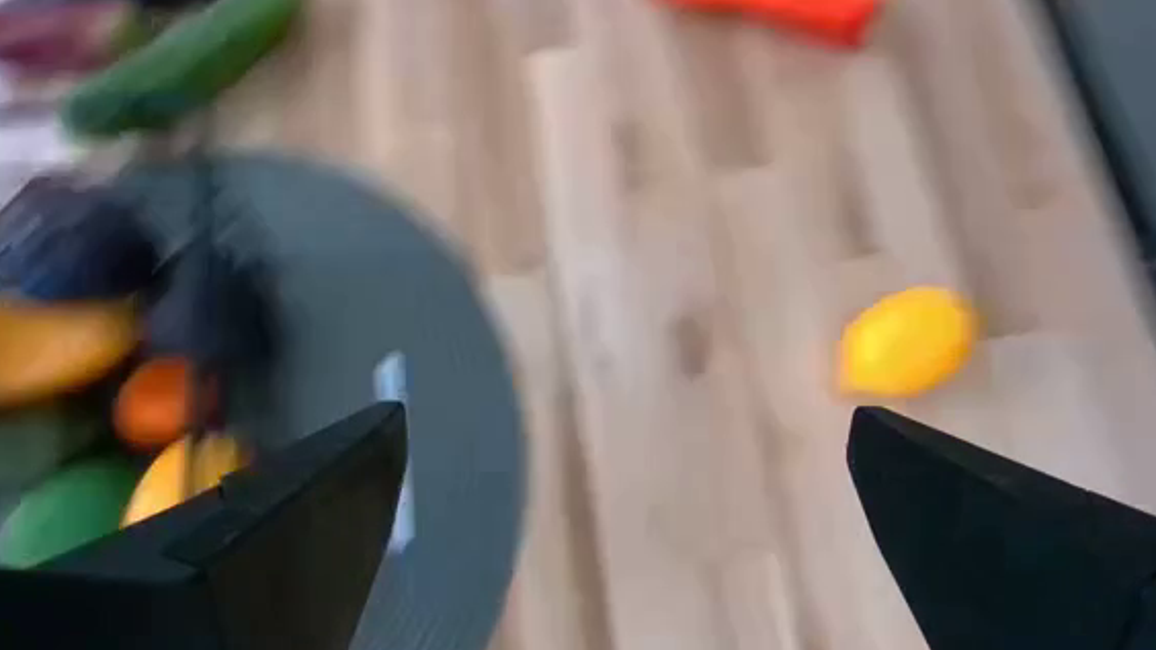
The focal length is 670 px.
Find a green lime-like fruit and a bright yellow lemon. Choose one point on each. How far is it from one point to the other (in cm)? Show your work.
Green lime-like fruit: at (66, 513), depth ≈ 30.1 cm
Bright yellow lemon: at (909, 339), depth ≈ 31.6 cm
Offset across the image ≈ 40.1 cm
Depth offset = 31.6 − 30.1 = 1.5 cm
Distance = √(offset across the image² + depth offset²) = √(40.1² + 1.5²) = 40.1 cm
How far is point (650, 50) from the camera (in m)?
0.41
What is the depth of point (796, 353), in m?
0.36
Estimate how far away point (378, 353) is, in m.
0.36
